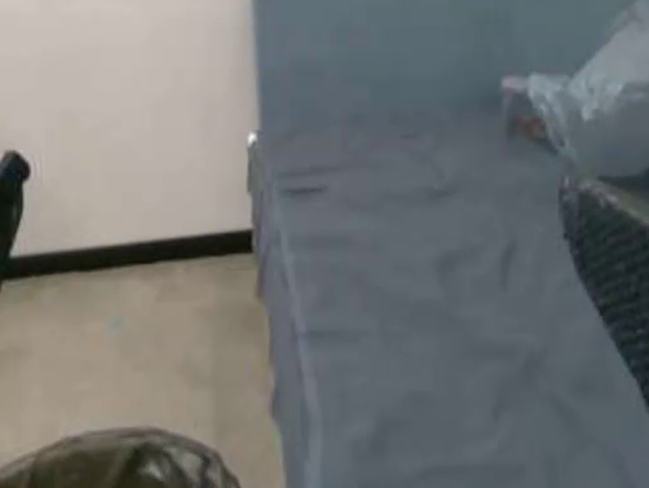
point (344,65) camera distance: 1.44 m
point (111,258) observed depth: 1.62 m
real distance point (82,44) to point (529,47): 1.05 m
depth of point (105,307): 1.42 m
point (111,258) → point (344,65) length: 0.72 m
point (96,356) distance from viewpoint: 1.23 m
